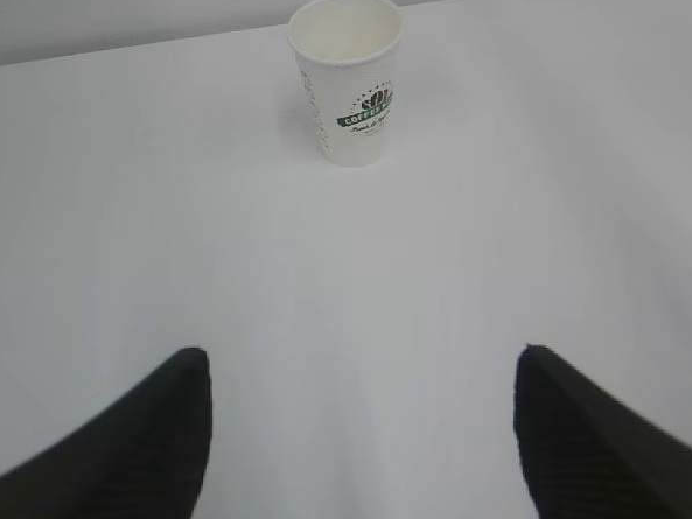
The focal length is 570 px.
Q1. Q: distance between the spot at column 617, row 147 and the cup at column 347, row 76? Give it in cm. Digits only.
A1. 24.9

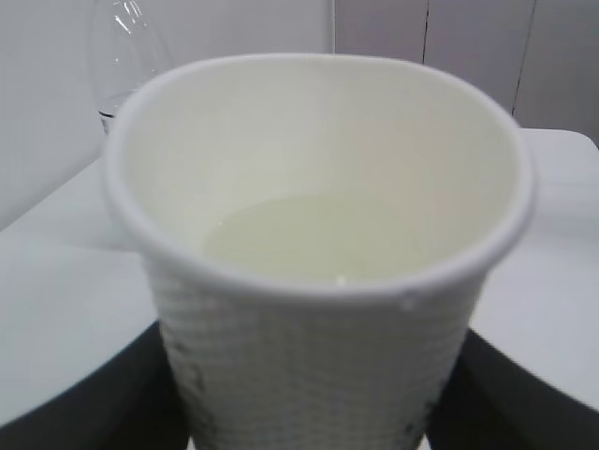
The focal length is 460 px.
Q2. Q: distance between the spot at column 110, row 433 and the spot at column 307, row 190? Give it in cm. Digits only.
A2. 8.8

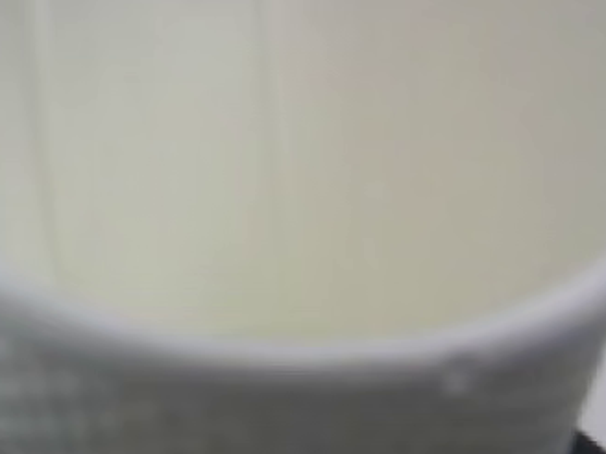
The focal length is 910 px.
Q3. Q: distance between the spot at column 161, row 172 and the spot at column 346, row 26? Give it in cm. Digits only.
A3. 3.3

